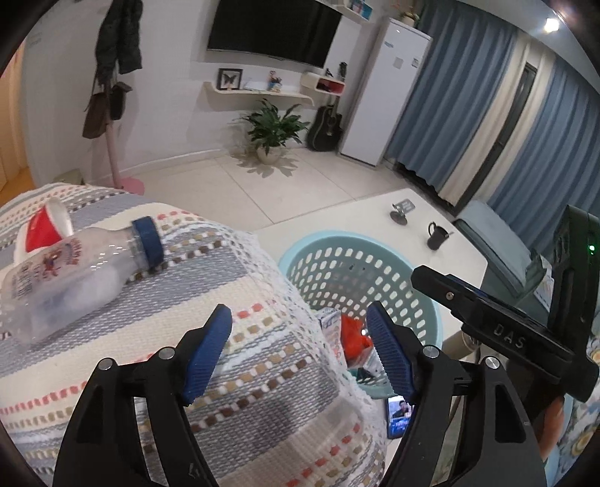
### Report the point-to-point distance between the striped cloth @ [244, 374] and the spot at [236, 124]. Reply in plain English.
The actual distance between the striped cloth @ [244, 374] and the spot at [236, 124] is close to 75.0 inches.

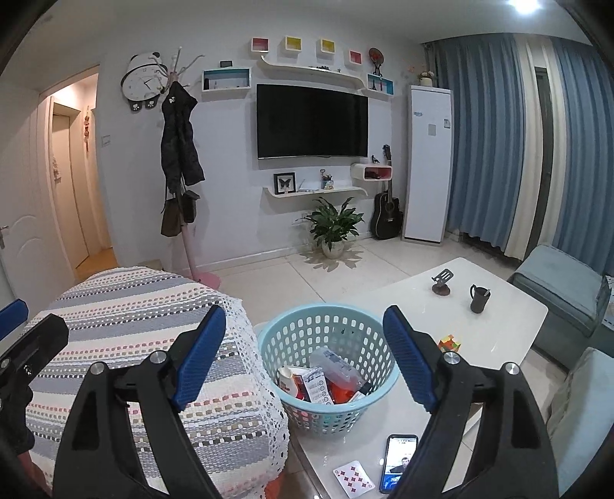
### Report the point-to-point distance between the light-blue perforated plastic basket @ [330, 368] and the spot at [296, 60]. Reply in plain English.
The actual distance between the light-blue perforated plastic basket @ [330, 368] and the spot at [296, 60] is close to 86.7 inches.

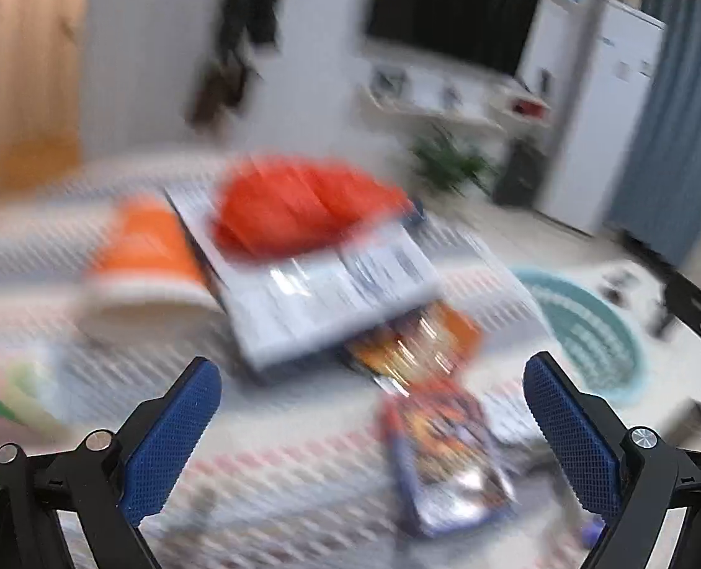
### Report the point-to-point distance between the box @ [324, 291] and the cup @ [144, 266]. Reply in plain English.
The actual distance between the box @ [324, 291] and the cup @ [144, 266] is close to 4.5 inches.

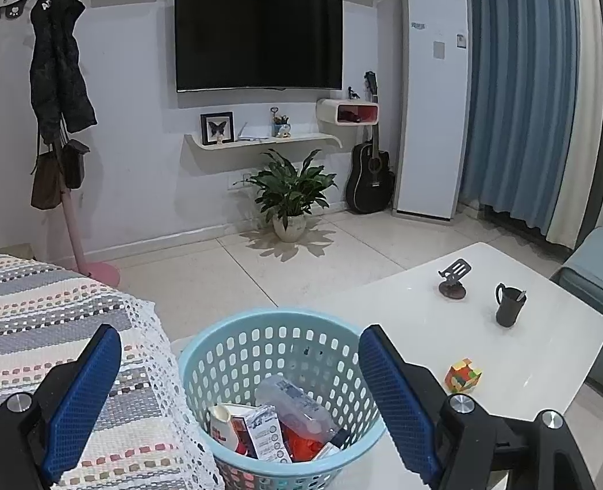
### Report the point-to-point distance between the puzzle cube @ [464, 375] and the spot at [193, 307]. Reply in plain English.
The actual distance between the puzzle cube @ [464, 375] and the spot at [193, 307] is close to 47.1 inches.

